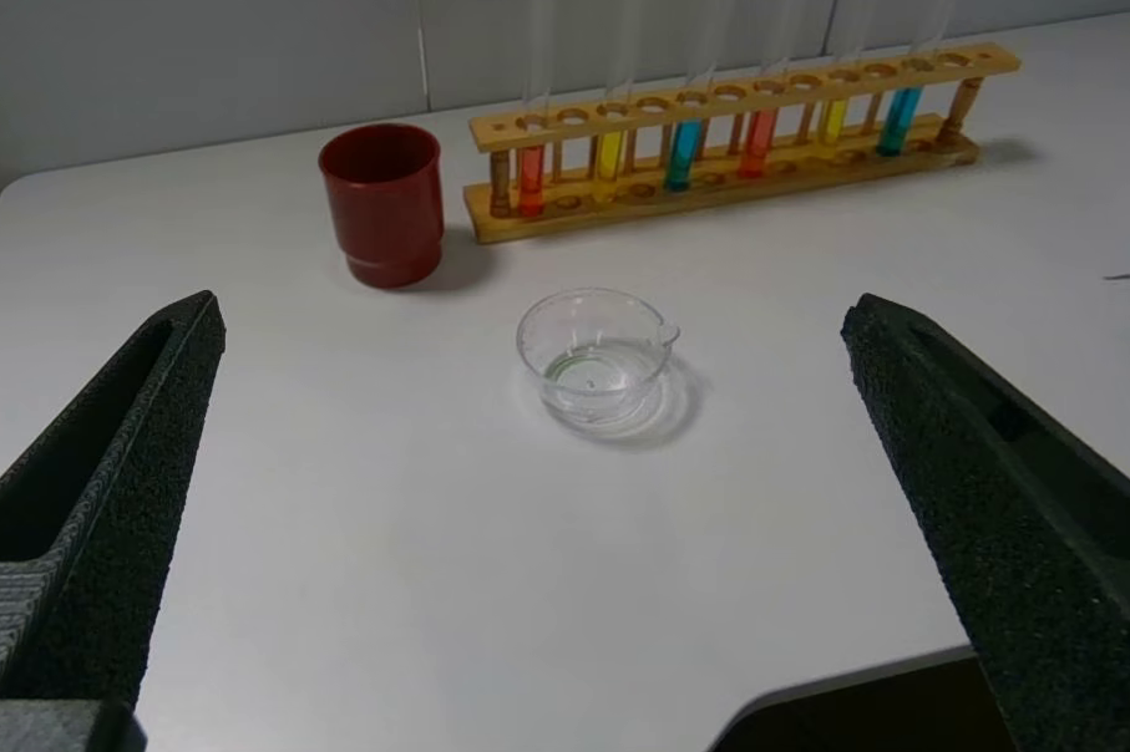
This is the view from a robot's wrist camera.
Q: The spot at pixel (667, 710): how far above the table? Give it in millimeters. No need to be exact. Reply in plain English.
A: It's 0 mm up.
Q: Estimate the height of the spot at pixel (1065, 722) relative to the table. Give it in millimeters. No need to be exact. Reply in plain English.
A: It's 277 mm up.
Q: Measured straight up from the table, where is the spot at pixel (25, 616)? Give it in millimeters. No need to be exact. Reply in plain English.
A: It's 297 mm up.
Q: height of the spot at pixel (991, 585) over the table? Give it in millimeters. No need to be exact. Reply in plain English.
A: Its height is 275 mm.
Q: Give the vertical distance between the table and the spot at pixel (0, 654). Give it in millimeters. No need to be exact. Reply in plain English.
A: Its height is 298 mm.
